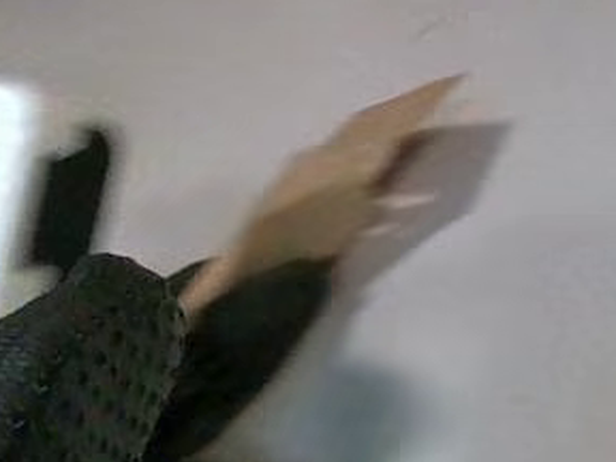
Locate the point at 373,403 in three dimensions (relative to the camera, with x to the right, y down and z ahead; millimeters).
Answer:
(18, 48, 242)

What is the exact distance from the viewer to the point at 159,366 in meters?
0.101

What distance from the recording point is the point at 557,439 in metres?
0.209

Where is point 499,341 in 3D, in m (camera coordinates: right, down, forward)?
(0.054, 0.031, 0.242)

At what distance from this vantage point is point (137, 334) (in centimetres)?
9.6

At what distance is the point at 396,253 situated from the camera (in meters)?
0.290

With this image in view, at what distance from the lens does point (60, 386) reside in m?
0.078

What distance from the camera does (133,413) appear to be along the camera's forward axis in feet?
0.301

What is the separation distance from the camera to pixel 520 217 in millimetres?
283

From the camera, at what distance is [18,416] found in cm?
7.2

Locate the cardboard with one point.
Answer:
[326,191]
